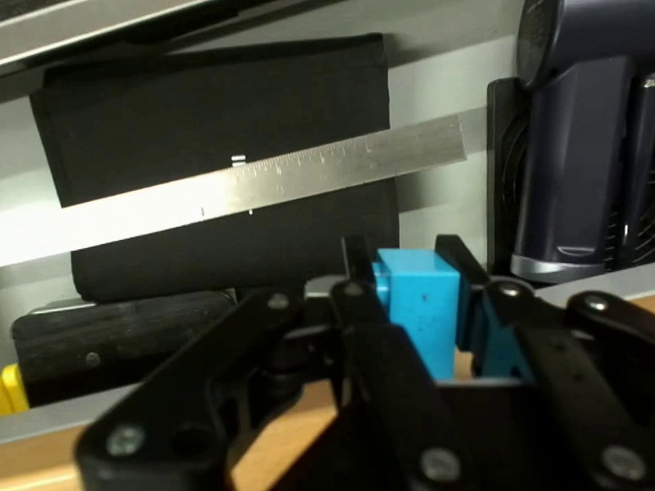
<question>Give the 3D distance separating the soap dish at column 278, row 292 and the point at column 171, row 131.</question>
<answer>I can't tell, because I don't see any soap dish.</answer>
<question>What depth does the camera see the point at column 140, row 428 at?</question>
<answer>Maybe 8.0 centimeters.</answer>
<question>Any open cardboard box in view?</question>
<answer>no</answer>
<question>Not the pixel distance, the real one: how far is the black case at column 216, row 106 from the point at column 528, row 26?</question>
<answer>Approximately 17.6 centimeters.</answer>
<question>The blue building block is how far from the camera?</question>
<answer>Close to 14.2 centimeters.</answer>
<question>distance the point at column 514, row 442 and the metal ruler at column 216, row 196</question>
<answer>24.2 centimeters or so.</answer>
<question>Need depth of the point at column 282, row 444 from the camera.</question>
<answer>That's 18.9 centimeters.</answer>
